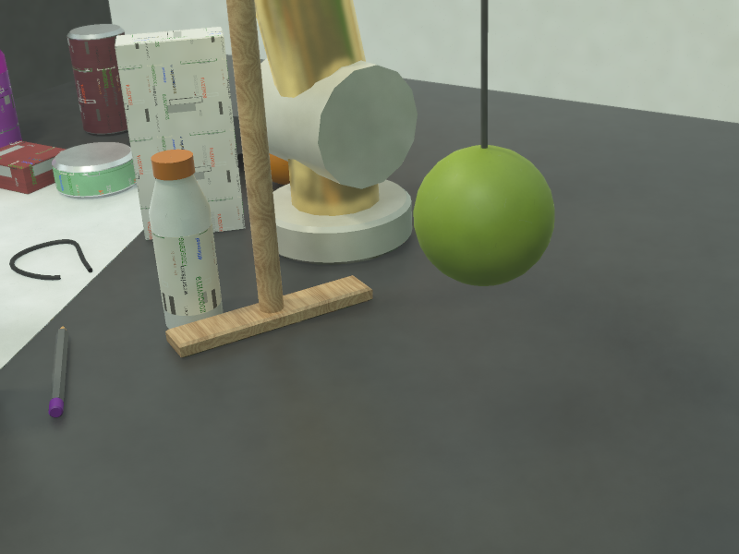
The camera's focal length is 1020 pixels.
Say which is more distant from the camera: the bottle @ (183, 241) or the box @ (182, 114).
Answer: The box.
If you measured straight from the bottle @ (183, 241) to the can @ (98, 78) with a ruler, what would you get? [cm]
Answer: 53.2 centimetres.
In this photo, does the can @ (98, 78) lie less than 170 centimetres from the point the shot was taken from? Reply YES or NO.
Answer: YES.
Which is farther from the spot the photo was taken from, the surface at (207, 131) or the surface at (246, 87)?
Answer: The surface at (207, 131).
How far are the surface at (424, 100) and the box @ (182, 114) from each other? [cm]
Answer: 48.1 centimetres.
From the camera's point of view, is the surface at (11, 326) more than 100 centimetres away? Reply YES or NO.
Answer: NO.
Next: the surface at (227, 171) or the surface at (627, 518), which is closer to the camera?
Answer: The surface at (627, 518).
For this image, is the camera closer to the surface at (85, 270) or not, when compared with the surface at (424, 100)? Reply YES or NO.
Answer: YES.
